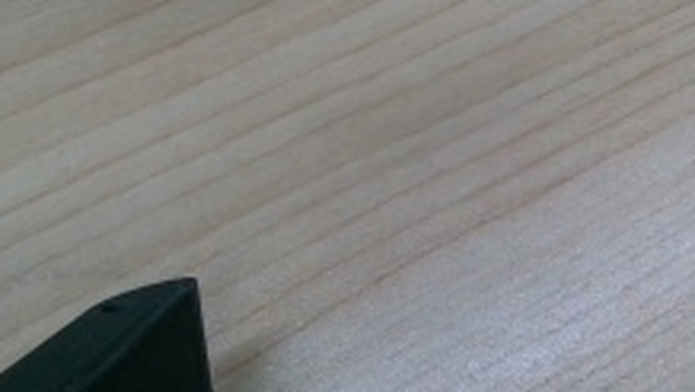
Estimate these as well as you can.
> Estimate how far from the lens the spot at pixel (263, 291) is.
approximately 14.0 centimetres
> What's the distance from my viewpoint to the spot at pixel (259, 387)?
approximately 12.9 centimetres
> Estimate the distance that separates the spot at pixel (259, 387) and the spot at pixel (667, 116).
approximately 10.4 centimetres
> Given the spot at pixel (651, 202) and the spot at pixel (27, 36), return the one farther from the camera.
the spot at pixel (27, 36)
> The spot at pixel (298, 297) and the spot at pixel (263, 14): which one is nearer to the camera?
the spot at pixel (298, 297)
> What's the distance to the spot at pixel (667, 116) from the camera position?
approximately 14.8 centimetres
